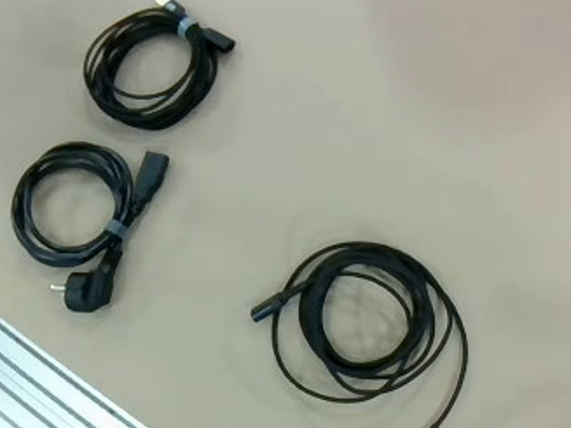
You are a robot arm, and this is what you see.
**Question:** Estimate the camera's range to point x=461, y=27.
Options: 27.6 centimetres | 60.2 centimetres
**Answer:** 60.2 centimetres

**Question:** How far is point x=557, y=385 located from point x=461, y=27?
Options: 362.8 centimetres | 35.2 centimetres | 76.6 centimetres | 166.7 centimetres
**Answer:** 35.2 centimetres

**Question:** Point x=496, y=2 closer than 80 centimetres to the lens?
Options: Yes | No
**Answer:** Yes

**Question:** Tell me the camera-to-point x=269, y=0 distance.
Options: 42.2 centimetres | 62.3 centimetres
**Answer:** 62.3 centimetres

